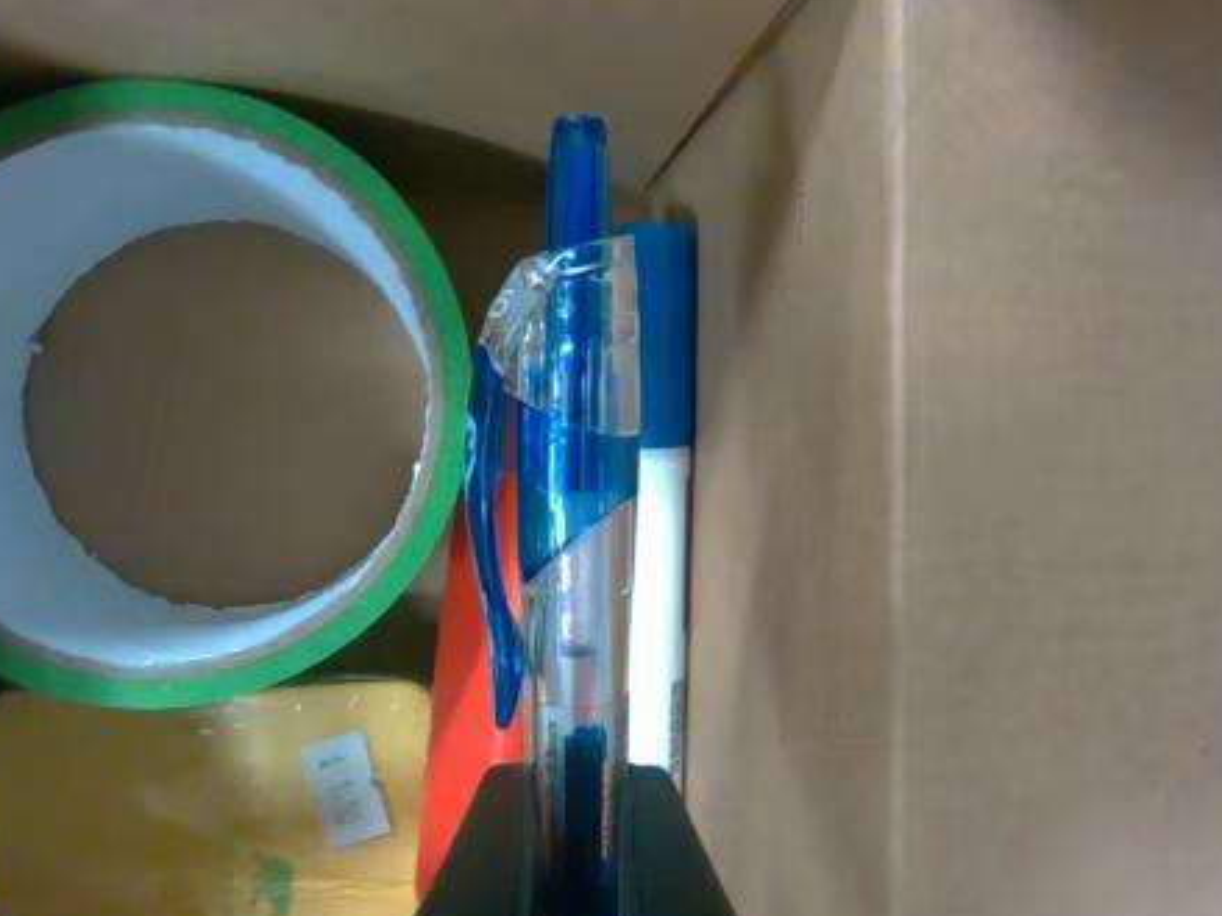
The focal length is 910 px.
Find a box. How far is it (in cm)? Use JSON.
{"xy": [1081, 201], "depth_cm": 9.6}
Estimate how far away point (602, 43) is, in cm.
12.0
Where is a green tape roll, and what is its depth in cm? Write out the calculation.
Position in the image: (118, 160)
Endpoints: (139, 82), (139, 705)
Apparent span = 705 - 82 = 623 px
Physical span ≈ 8.9 cm
Depth = focal length × physical span / apparent span = 910 × 8.9 / 623 = 13.0 cm
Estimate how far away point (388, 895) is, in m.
0.170
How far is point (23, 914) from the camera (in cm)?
16.1
